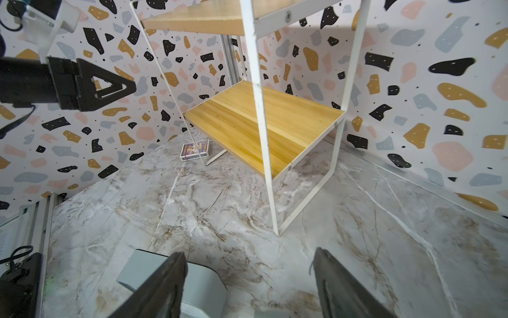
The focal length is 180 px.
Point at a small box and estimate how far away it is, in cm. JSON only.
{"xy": [189, 150], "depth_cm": 56.7}
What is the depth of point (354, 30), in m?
0.370
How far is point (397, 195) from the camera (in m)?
0.370
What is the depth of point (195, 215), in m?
0.422
